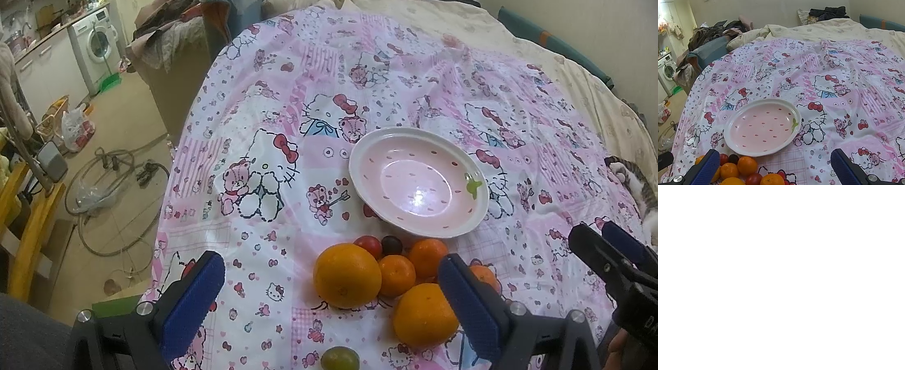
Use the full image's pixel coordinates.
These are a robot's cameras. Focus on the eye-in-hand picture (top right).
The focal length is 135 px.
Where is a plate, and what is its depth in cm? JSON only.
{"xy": [737, 145], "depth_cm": 29.8}
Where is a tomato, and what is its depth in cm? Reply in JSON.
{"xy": [754, 181], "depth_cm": 22.5}
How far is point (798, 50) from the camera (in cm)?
68.7
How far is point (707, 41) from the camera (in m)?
0.761
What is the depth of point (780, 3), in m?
1.203
